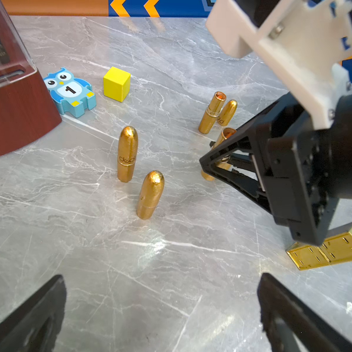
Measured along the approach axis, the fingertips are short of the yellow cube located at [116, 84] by 23 cm.
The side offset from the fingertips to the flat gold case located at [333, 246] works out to 16 cm to the right.
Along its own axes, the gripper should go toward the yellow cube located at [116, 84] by 7 cm to the left and 7 cm up.
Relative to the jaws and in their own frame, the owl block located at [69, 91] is 12 cm to the left, 6 cm up and 22 cm forward.
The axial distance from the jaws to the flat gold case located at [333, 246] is 7 cm.
